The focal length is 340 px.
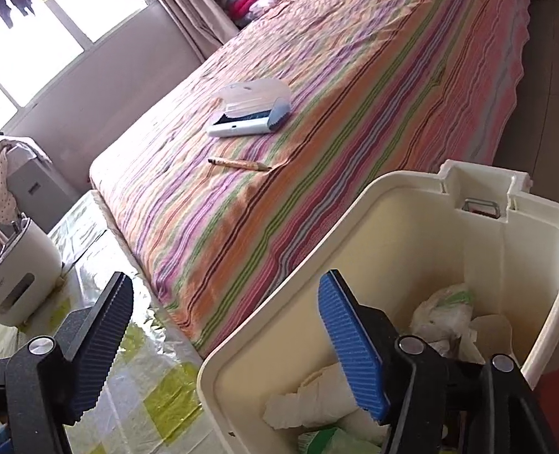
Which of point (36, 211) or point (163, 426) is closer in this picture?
point (163, 426)

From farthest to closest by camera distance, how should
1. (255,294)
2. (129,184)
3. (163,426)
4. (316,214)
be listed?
1. (129,184)
2. (316,214)
3. (255,294)
4. (163,426)

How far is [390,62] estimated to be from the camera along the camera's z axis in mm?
432

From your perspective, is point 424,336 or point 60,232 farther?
point 60,232

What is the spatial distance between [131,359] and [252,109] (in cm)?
35.4

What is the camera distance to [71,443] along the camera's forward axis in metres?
0.225

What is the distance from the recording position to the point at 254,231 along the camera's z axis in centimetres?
34.4

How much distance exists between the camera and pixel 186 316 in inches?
13.14

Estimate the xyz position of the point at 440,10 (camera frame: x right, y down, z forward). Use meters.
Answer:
(0.317, -0.381, 0.486)

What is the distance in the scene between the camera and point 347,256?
246mm

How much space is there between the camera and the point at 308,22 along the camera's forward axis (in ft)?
2.668

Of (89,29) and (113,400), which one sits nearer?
(113,400)

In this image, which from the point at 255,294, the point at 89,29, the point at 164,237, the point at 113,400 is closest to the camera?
the point at 113,400

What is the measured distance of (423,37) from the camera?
1.514 ft

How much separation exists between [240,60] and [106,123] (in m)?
1.915

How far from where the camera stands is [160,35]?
2.424 meters

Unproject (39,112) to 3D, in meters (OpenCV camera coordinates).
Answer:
(-1.829, -0.863, 2.045)

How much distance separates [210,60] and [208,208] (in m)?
1.286

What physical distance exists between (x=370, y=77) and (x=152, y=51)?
8.679ft

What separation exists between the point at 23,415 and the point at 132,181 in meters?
0.724

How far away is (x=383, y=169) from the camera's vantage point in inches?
16.81

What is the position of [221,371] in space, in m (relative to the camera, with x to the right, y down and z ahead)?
(-0.036, 0.099, 0.215)

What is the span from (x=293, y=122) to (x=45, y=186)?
2016 mm
